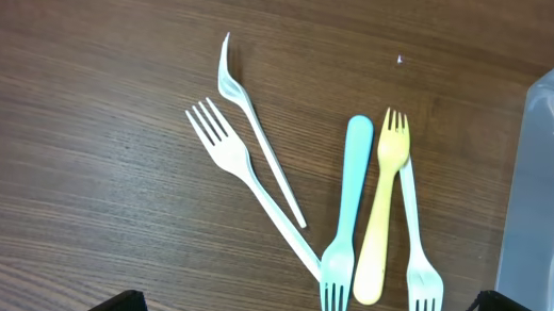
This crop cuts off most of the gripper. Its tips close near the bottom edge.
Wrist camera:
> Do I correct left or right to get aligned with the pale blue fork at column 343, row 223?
Right.
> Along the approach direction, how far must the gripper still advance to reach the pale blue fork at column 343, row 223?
Approximately 15.7 centimetres.
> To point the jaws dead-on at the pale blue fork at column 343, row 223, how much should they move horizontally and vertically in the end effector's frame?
2.3 centimetres to the right, then 7.2 centimetres down.
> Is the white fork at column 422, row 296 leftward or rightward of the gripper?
Right.
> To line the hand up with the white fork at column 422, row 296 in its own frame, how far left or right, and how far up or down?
8.2 centimetres to the right, then 11.7 centimetres down.
